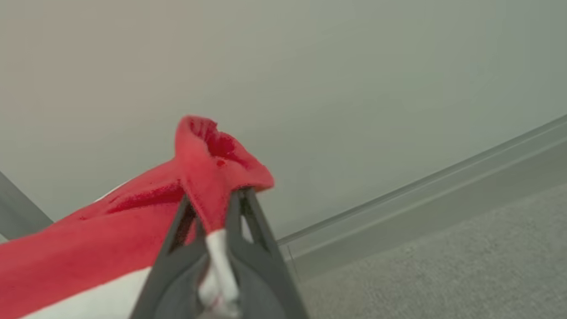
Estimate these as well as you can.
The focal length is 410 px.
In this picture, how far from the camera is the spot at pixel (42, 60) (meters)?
0.401 m

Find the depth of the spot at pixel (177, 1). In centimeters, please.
41.6 cm

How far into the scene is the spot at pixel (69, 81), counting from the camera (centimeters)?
42.3 cm

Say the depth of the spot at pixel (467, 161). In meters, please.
0.660 m

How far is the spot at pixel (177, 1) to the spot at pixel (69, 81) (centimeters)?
14.9 cm

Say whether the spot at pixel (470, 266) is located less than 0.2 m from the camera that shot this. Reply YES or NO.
NO

